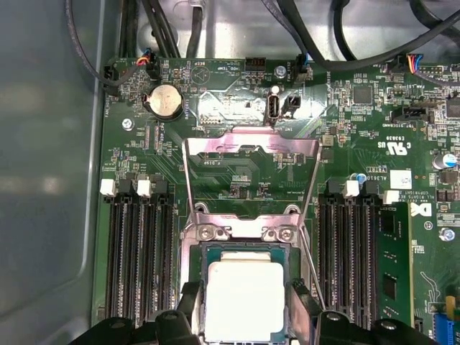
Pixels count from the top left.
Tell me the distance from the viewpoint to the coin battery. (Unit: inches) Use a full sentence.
The camera is separated from the coin battery by 6.8 inches.
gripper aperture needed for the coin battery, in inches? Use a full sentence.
Edge to edge, the coin battery spans 0.9 inches.
